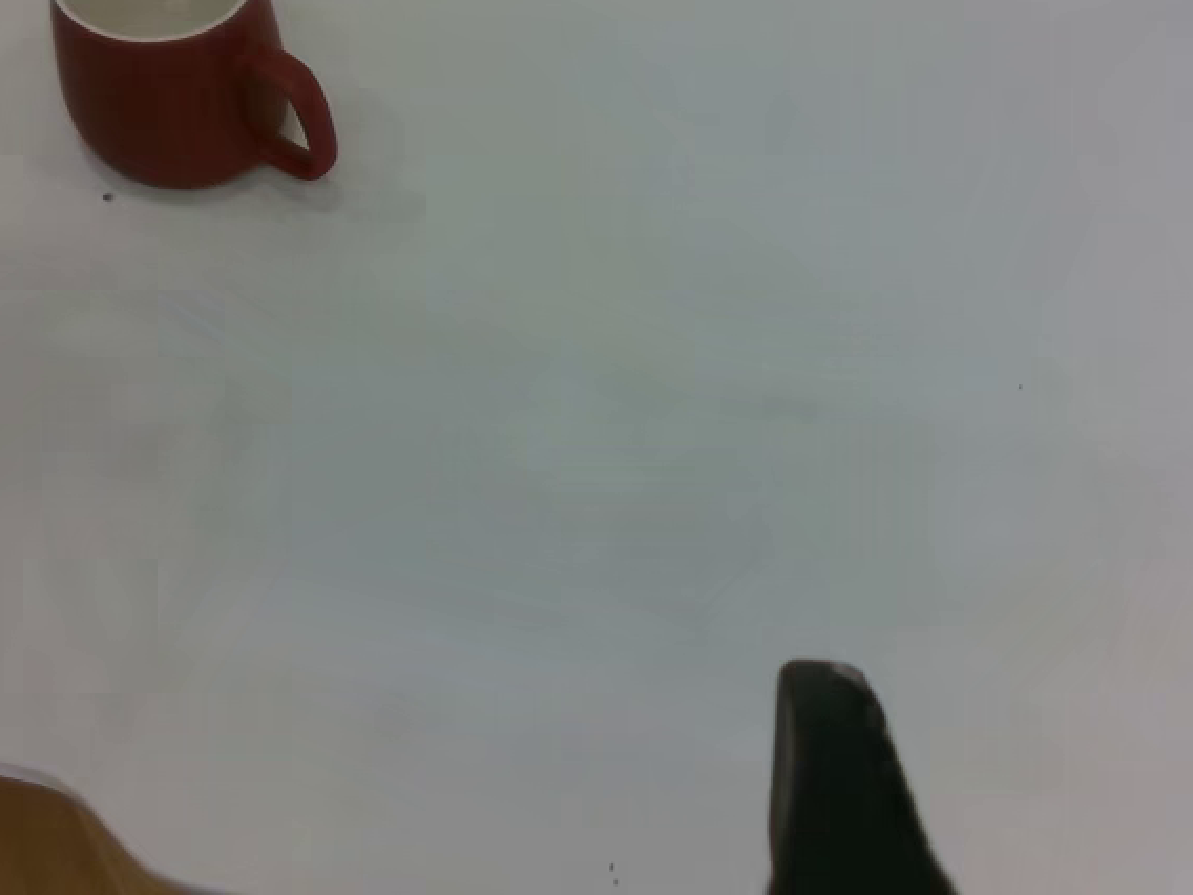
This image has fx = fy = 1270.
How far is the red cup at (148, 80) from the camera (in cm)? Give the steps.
Physical size ~ 9.8 cm
Edges: (73, 117), (274, 18)
Size in pixels = sqrt((274 - 73)**2 + (117 - 18)**2) = 224 px
Depth = focal length * physical size / size in pixels = 1270 * 9.8 / 224 = 55.6 cm
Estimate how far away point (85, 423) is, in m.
0.520
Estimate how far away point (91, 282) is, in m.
0.554
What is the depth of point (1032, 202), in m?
0.625
